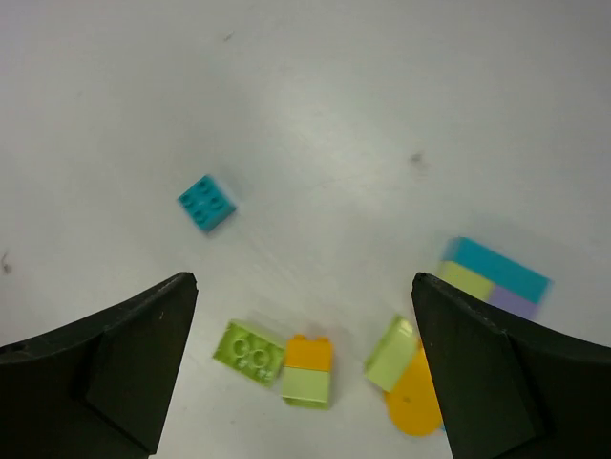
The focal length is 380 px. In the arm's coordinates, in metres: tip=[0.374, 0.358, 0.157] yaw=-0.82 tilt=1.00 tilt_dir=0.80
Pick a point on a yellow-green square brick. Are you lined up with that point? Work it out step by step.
Yellow-green square brick: at (306, 387)
Spot straight below the gripper: (321, 281)
Gap right in the image ~ -0.009 m
Gap up in the image ~ -0.070 m
Image right, in the arm's axes = (cos(yaw), sin(yaw)) = (cos(-0.82), sin(-0.82)) = (0.682, -0.731)
Image up, in the arm's axes = (-sin(yaw), cos(yaw)) = (0.731, 0.682)
Move = gap right * image right + gap up * image up = -0.009 * (0.682, -0.731) + (-0.070) * (0.731, 0.682) = (-0.057, -0.041) m
Target = tip + move = (0.374, 0.358) + (-0.057, -0.041) = (0.317, 0.317) m
Length of the move = sqrt((-0.057)**2 + (-0.041)**2) = 0.070 m
Lined up (within 0.02 m)? 0.070 >= 0.02, so no
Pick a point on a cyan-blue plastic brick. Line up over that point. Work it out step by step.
Cyan-blue plastic brick: at (204, 201)
Spot straight below the gripper: (321, 281)
Gap right in the image ~ -0.090 m
Gap up in the image ~ 0.062 m
Image right, in the arm's axes = (cos(yaw), sin(yaw)) = (cos(-0.82), sin(-0.82)) = (0.682, -0.731)
Image up, in the arm's axes = (-sin(yaw), cos(yaw)) = (0.731, 0.682)
Move = gap right * image right + gap up * image up = -0.090 * (0.682, -0.731) + 0.062 * (0.731, 0.682) = (-0.016, 0.108) m
Target = tip + move = (0.374, 0.358) + (-0.016, 0.108) = (0.358, 0.466) m
Length of the move = sqrt((-0.016)**2 + 0.108**2) = 0.109 m
Already lined up (within 0.02 m)? 0.109 >= 0.02, so no
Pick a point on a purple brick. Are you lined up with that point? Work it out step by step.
Purple brick: at (506, 300)
Spot straight below the gripper: (321, 281)
Gap right in the image ~ 0.124 m
Gap up in the image ~ -0.013 m
Image right, in the arm's axes = (cos(yaw), sin(yaw)) = (cos(-0.82), sin(-0.82)) = (0.682, -0.731)
Image up, in the arm's axes = (-sin(yaw), cos(yaw)) = (0.731, 0.682)
Move = gap right * image right + gap up * image up = 0.124 * (0.682, -0.731) + (-0.013) * (0.731, 0.682) = (0.075, -0.100) m
Target = tip + move = (0.374, 0.358) + (0.075, -0.100) = (0.449, 0.258) m
Length of the move = sqrt(0.075**2 + (-0.100)**2) = 0.125 m
Lined up (within 0.02 m)? 0.125 >= 0.02, so no
